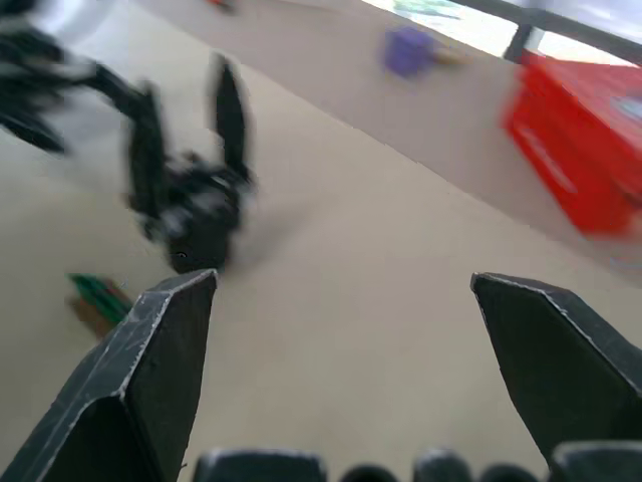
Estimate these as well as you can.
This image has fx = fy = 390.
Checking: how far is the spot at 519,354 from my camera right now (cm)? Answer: about 8.3 cm
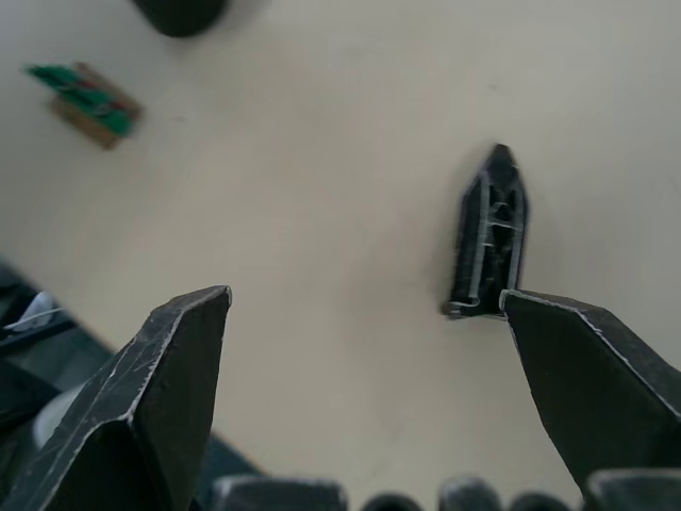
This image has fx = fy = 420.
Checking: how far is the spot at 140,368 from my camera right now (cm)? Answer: about 6.3 cm
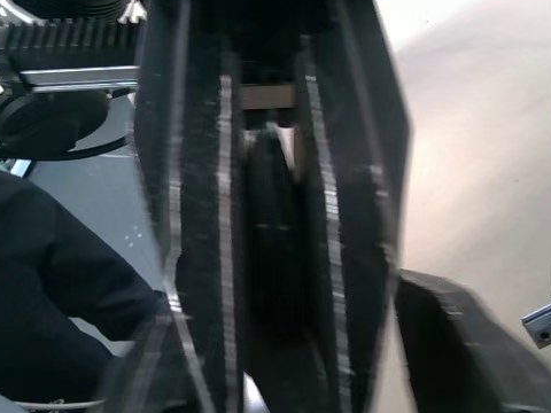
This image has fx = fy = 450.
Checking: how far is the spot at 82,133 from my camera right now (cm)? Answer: about 23.9 cm
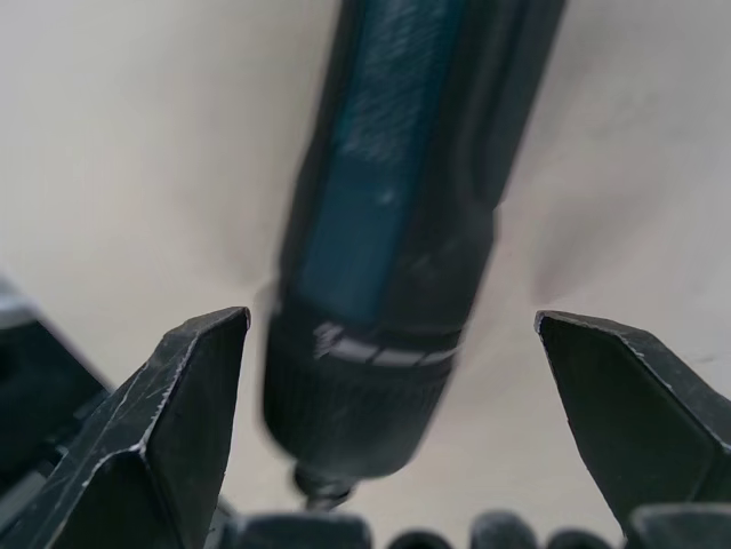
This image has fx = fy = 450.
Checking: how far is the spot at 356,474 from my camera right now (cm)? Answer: about 8.8 cm
